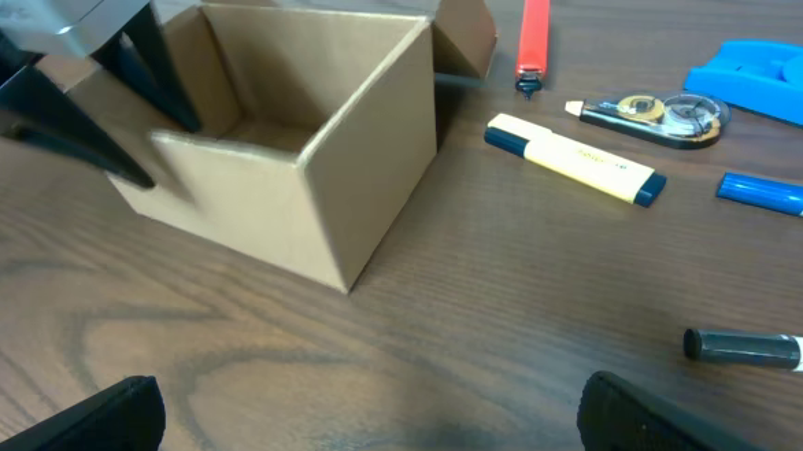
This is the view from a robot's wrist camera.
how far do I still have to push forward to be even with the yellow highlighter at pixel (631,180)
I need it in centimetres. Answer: 18.4 cm.
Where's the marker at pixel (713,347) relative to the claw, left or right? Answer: Right.
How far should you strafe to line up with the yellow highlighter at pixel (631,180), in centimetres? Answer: 15.6 cm to the right.
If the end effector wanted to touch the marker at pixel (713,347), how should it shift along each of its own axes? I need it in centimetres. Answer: 15.4 cm to the right; 5.2 cm down; 8.9 cm forward.
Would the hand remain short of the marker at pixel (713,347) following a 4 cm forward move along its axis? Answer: Yes.
